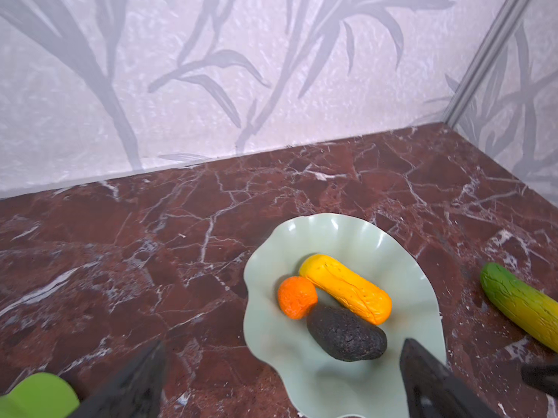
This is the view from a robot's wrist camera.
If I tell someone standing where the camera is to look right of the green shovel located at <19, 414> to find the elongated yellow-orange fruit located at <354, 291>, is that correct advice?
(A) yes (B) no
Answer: (A) yes
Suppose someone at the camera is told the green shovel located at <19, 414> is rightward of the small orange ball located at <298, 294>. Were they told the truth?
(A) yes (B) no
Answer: (B) no
